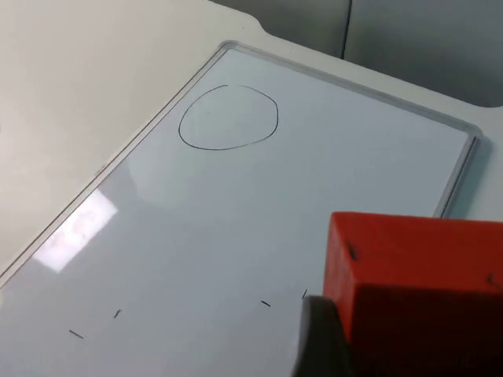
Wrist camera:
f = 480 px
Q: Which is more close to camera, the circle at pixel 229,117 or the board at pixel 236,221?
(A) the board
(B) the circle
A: A
